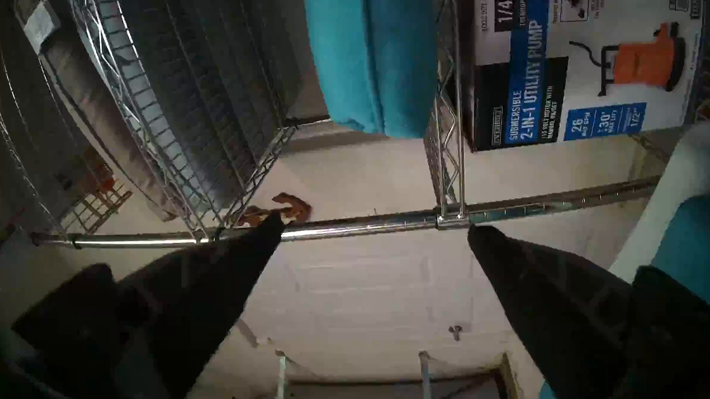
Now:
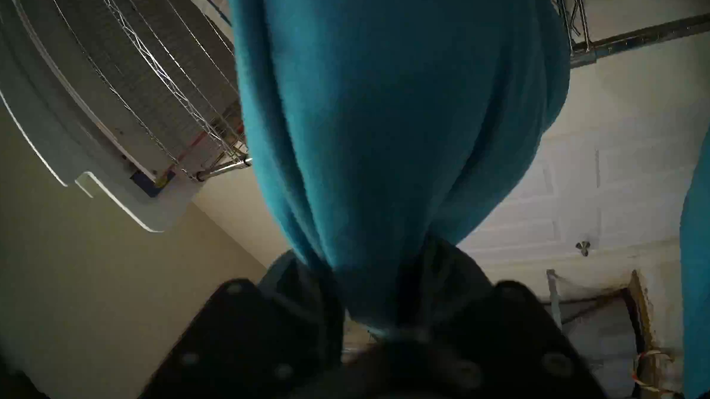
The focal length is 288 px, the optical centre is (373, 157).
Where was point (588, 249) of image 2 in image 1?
[459, 333]
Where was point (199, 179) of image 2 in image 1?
[34, 242]
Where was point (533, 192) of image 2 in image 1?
[410, 279]
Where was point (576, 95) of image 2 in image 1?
hidden
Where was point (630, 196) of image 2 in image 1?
hidden
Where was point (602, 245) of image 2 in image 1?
[474, 329]
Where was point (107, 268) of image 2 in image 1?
out of view
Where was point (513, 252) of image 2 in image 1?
[388, 332]
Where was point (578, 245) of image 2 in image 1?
[450, 329]
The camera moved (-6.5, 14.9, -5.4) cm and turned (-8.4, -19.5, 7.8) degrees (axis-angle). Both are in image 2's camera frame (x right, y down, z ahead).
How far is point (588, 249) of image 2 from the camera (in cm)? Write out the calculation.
Same point in image 1: (459, 333)
Lens distortion: too large to triangulate
Depth by eye ≈ 135.2 cm
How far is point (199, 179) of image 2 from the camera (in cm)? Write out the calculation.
Same point in image 1: (34, 242)
Lens distortion: too large to triangulate
Depth by eye ≈ 82.0 cm
